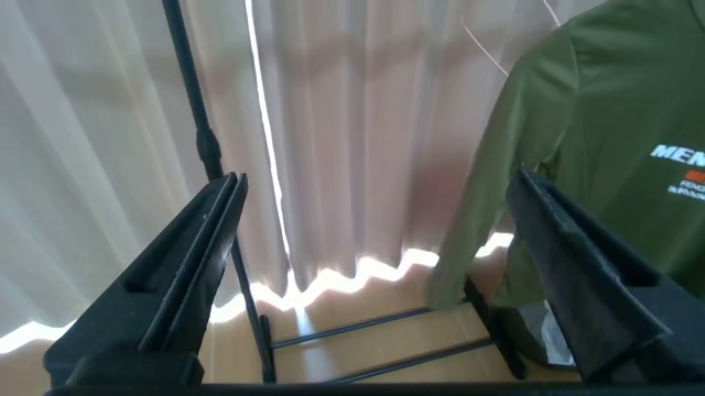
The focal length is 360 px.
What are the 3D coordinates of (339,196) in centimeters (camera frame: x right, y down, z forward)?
(-2.5, 0.1, 101.4)

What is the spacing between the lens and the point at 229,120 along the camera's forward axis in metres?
0.821

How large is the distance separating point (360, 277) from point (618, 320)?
1192 mm

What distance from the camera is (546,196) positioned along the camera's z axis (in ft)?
0.455

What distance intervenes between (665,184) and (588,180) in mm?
82

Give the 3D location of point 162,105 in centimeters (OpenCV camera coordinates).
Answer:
(-39.2, -19.1, 75.7)

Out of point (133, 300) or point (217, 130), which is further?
point (217, 130)

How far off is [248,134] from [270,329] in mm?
637

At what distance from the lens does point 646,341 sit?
88 mm

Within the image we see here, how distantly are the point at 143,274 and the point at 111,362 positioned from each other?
0.096 feet

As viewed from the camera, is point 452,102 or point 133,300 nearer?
point 133,300

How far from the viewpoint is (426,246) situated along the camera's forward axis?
4.179 ft

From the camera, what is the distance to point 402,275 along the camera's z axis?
1.292 metres

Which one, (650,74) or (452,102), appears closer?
(650,74)

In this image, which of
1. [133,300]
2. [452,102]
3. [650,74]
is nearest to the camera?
[133,300]

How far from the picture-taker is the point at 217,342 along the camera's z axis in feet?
3.672

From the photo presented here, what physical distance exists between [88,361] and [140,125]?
83.2 centimetres

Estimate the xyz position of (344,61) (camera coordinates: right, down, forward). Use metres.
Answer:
(-0.010, -0.292, 0.781)

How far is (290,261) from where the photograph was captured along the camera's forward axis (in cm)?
114.1

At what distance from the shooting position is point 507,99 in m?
0.425

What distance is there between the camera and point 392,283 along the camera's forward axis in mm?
1267

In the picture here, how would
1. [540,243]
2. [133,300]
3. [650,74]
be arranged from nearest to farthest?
[133,300] → [540,243] → [650,74]

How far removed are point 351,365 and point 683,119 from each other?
95.2 cm
